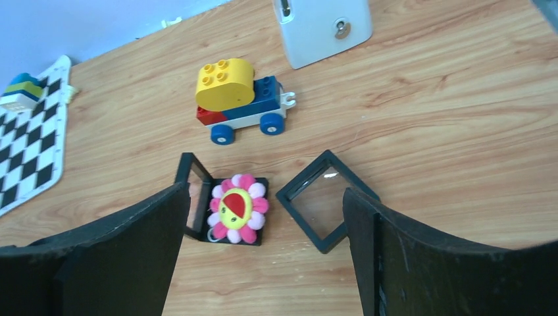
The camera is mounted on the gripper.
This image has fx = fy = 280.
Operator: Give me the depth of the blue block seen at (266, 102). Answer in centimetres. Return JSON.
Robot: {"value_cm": 29.6}
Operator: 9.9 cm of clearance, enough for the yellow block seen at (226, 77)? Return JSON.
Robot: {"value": true}
